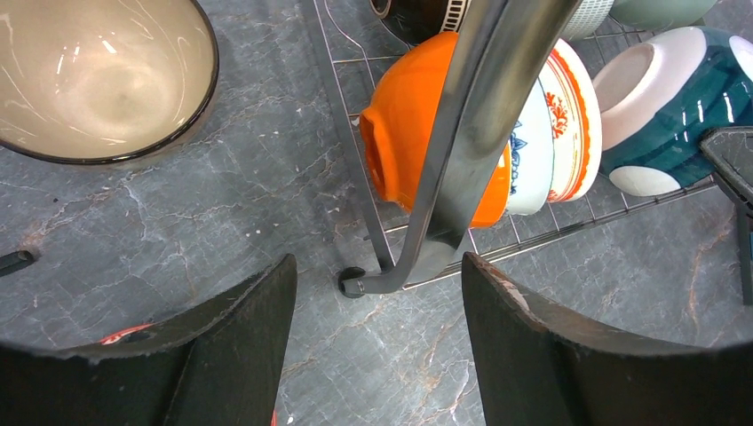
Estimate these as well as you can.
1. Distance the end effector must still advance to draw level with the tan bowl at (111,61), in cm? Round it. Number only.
16
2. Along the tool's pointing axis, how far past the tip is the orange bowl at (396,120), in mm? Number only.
82
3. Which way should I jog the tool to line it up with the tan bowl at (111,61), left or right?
left
